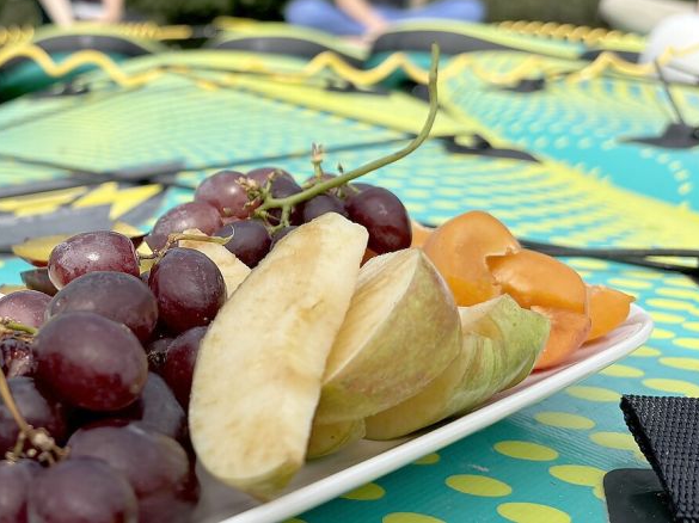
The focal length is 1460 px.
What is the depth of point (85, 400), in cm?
31.1
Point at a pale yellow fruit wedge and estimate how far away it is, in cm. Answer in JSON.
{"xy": [274, 357], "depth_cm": 32.2}
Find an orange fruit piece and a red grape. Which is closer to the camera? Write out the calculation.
Orange fruit piece: at (470, 254), depth ≈ 41.8 cm
Red grape: at (90, 361), depth ≈ 30.8 cm
Depths: 30.8 < 41.8
Closer: red grape
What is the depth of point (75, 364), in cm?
30.9
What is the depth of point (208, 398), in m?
0.319
